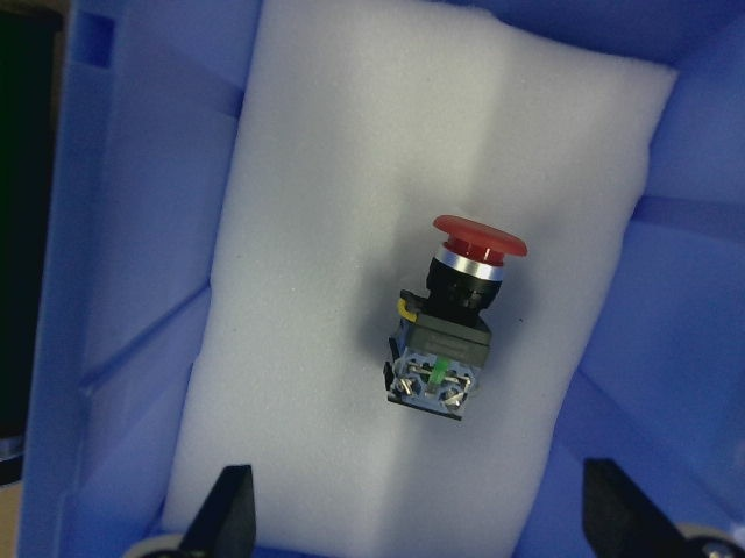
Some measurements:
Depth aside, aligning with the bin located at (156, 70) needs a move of 0.066 m to the left and 0.112 m up.
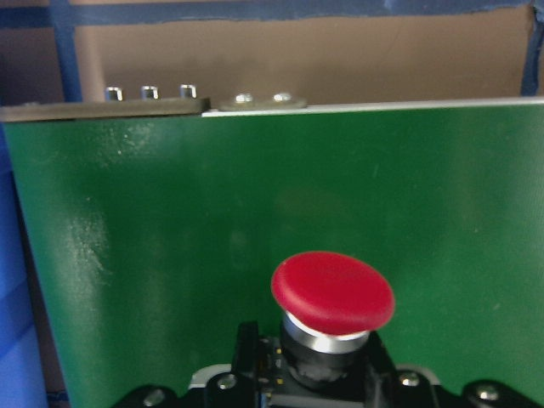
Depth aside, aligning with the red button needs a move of 0.006 m to the right and 0.034 m up.
